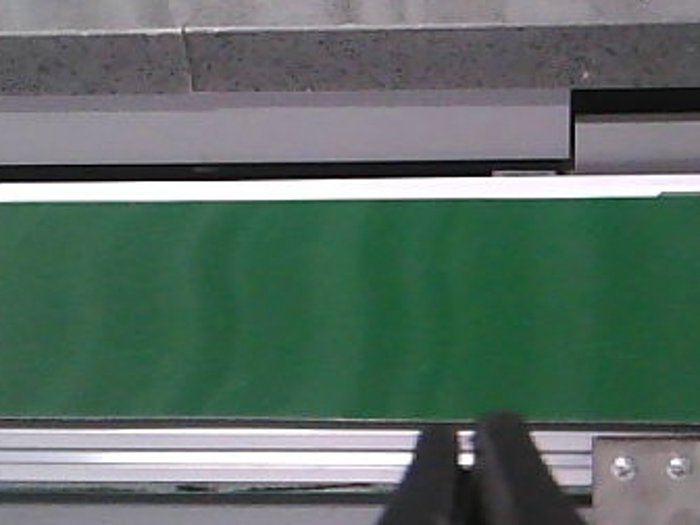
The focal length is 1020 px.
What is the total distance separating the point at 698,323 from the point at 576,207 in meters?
0.10

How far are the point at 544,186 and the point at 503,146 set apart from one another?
3.8 cm

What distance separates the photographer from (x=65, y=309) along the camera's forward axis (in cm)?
38.2

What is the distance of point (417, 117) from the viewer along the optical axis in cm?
61.3

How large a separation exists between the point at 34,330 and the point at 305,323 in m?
0.10

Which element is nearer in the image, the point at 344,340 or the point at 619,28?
the point at 344,340

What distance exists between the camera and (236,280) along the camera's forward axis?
0.39 m

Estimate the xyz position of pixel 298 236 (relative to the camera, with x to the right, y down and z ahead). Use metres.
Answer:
(-0.020, -0.011, 0.413)

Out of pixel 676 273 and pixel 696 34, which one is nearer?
pixel 676 273

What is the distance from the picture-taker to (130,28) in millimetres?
612

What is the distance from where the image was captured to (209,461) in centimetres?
32.1

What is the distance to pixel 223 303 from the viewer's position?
0.37 m

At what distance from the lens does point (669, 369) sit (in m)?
0.31

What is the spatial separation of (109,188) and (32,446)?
34.2 centimetres

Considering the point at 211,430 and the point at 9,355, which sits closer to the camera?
the point at 211,430

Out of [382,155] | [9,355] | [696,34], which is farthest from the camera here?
[382,155]

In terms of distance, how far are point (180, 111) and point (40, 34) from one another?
0.287 feet

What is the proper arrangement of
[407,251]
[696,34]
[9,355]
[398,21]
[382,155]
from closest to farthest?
1. [9,355]
2. [407,251]
3. [696,34]
4. [398,21]
5. [382,155]

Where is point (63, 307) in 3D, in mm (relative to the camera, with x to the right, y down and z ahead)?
(-101, 16, 384)

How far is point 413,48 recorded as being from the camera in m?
0.58

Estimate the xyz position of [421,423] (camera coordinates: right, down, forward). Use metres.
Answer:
(0.021, 0.048, 0.302)

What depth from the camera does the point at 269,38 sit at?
59.1 cm

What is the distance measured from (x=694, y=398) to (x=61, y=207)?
28.6 centimetres
